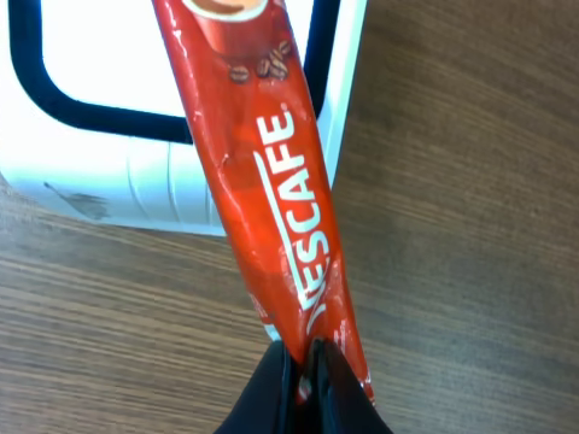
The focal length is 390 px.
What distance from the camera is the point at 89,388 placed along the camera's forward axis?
0.154m

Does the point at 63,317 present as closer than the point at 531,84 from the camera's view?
Yes

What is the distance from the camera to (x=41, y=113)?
96 millimetres

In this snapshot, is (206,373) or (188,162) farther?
(206,373)

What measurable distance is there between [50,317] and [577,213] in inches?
9.67

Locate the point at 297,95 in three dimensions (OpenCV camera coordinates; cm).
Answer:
(0.2, -2.5, 8.0)

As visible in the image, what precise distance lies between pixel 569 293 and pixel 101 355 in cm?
21.8

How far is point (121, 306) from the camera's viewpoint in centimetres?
15.7

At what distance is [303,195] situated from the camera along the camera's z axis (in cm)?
7.9

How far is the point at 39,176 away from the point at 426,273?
15.3 cm

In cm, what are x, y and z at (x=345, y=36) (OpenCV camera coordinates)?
(1.4, -4.6, 9.9)

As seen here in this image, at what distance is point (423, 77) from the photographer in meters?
0.183

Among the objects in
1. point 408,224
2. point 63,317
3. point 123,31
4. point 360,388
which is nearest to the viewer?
point 360,388

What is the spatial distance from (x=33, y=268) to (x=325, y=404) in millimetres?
137

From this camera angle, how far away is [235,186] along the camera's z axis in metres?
0.076

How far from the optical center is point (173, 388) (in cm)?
15.9

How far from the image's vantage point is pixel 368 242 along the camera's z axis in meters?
0.175

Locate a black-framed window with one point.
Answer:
[107,122]
